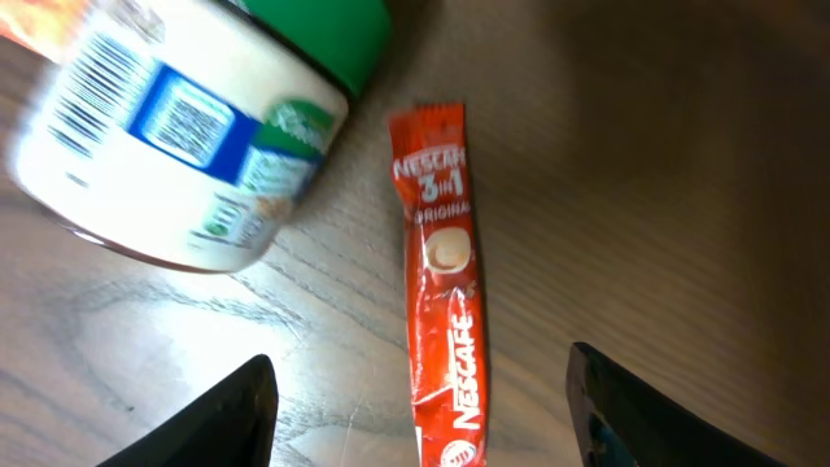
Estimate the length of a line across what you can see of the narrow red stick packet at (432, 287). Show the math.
True span ≈ 2.9 cm
Edges: (406, 290), (480, 284)
Apparent span = √((480 − 406)² + (290 − 284)²) = 74 px
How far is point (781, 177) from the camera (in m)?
0.166
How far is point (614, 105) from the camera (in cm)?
15.8
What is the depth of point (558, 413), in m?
0.175
